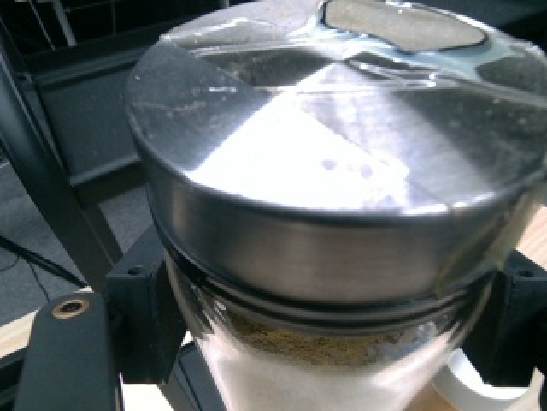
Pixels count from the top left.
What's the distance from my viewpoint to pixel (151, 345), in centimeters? 8 cm, roughly.
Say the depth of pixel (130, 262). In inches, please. Maybe 3 in.
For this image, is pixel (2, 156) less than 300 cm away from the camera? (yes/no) yes
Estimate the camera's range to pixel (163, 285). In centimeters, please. Looks like 8 cm.
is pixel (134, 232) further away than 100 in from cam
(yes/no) no
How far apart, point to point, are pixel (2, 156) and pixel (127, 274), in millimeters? Roughly 2237 mm in a straight line.
